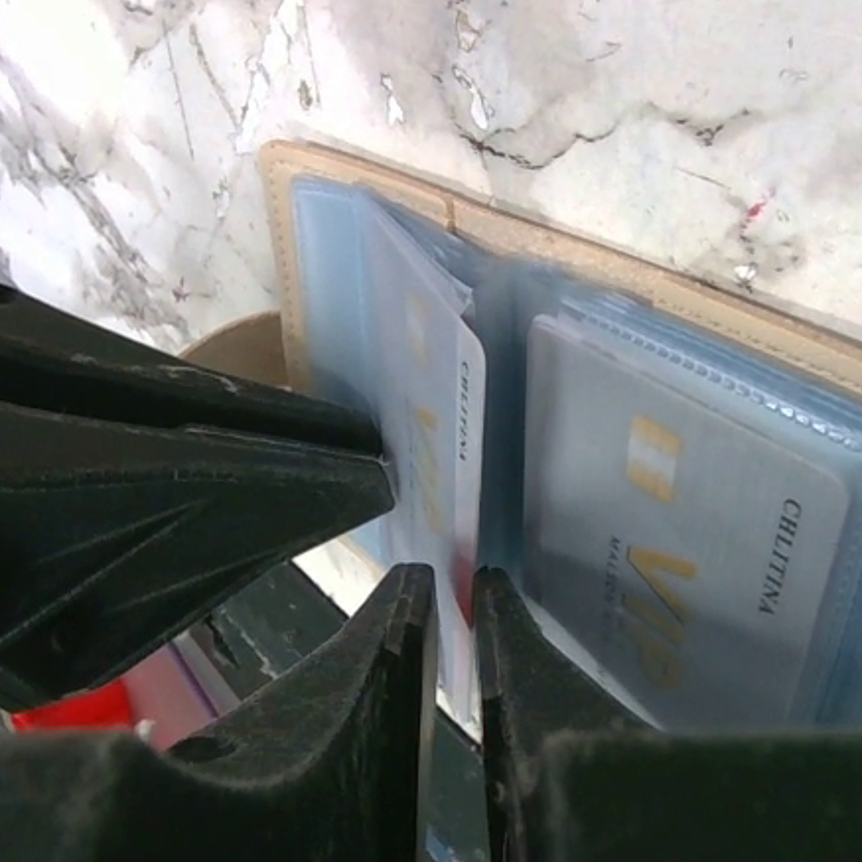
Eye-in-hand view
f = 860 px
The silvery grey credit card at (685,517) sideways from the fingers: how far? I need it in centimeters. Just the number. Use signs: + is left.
-3
